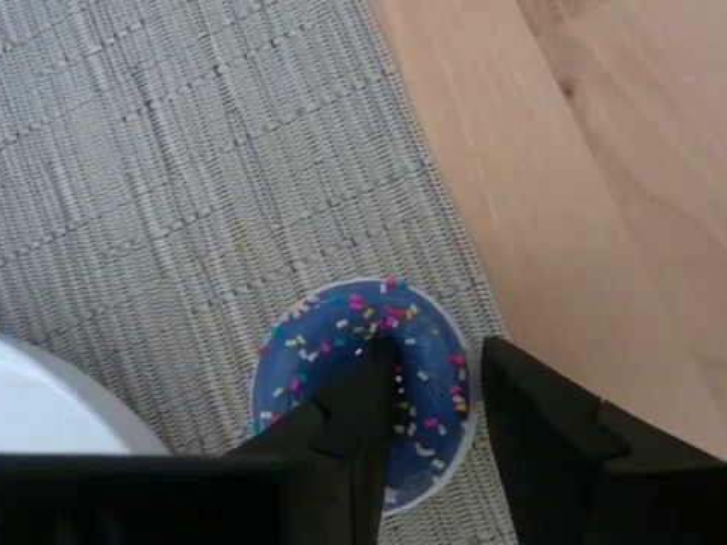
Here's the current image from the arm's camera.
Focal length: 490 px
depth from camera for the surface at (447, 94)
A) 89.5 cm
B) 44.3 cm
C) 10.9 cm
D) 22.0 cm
C
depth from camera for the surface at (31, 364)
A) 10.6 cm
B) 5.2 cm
A
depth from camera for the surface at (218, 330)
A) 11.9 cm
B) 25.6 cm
A
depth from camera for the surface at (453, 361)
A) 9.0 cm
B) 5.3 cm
A
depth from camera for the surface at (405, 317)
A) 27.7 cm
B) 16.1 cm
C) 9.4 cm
C
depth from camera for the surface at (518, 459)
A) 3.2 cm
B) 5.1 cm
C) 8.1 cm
C
